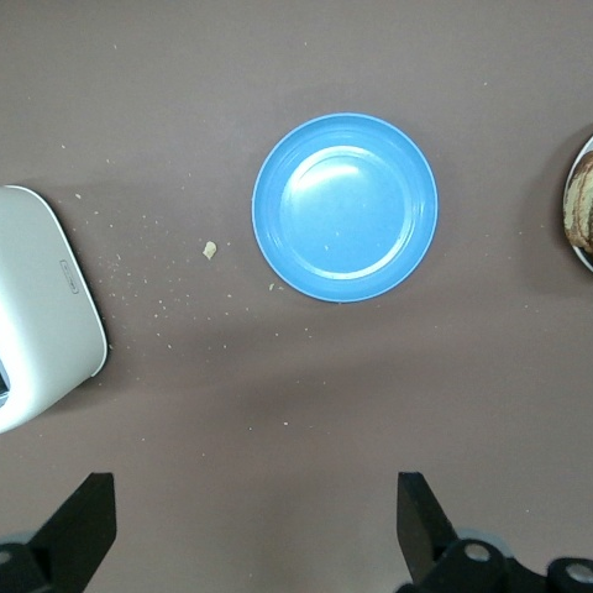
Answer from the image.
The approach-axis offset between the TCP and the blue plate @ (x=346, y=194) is 37.0 centimeters.
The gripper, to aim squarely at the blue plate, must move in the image up.
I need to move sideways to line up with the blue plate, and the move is 7.3 centimeters to the right.
